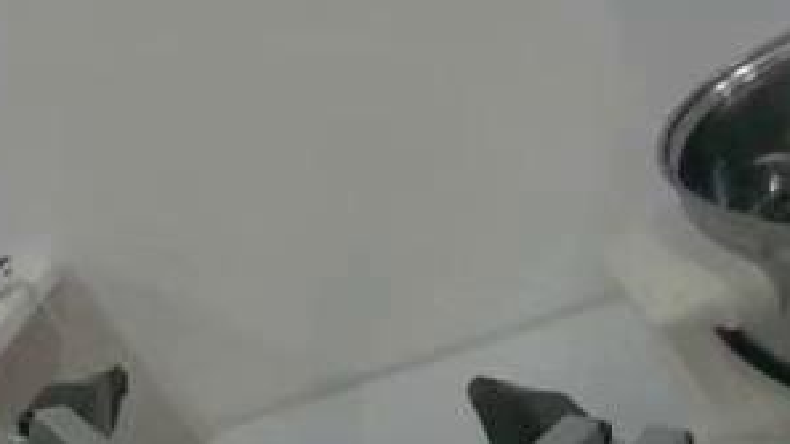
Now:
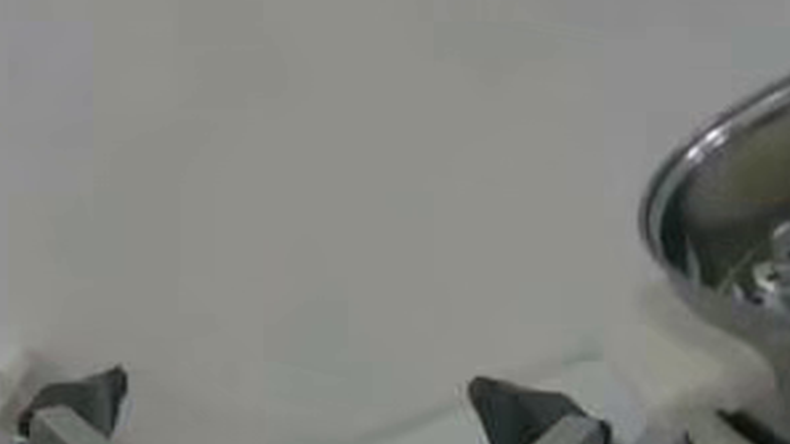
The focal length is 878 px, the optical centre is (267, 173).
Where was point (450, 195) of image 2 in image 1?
[479, 129]
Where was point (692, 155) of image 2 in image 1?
[720, 89]
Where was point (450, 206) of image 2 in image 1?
[478, 139]
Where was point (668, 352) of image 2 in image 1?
[679, 270]
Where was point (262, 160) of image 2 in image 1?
[292, 86]
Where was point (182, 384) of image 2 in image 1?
[204, 303]
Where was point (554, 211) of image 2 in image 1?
[583, 150]
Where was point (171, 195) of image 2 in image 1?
[201, 117]
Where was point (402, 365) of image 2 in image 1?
[422, 296]
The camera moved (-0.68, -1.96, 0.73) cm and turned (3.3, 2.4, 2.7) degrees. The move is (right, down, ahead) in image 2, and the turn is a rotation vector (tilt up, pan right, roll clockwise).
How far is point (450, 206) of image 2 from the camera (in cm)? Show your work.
Same point in image 1: (478, 139)
Lens distortion: small
Corrected for the turn = (478, 139) rotated by (-3.3, -2.4, -2.7) degrees = (439, 181)
Shift in y = 181 - 206 = -25 px
Pixels from centre = 181 - 173 = 8 px
Depth = (focal length * move down - pixels from centre * move ahead) / shift = (878 * (-1.96) - 8 * 0.73) / (-25) = (-1720.88 - 5.84) / (-25) = -1726.72 / (-25) = 69.1 cm
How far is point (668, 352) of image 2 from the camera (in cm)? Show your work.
Same point in image 1: (679, 270)
Lens distortion: small
Corrected for the turn = (679, 270) rotated by (-3.3, -2.4, -2.7) degrees = (643, 301)
Shift in y = 301 - 352 = -51 px
Pixels from centre = 301 - 173 = 128 px
Depth = (focal length * move down - pixels from centre * move ahead) / shift = (878 * (-1.96) - 128 * 0.73) / (-51) = (-1720.88 - 93.44) / (-51) = -1814.32 / (-51) = 35.6 cm
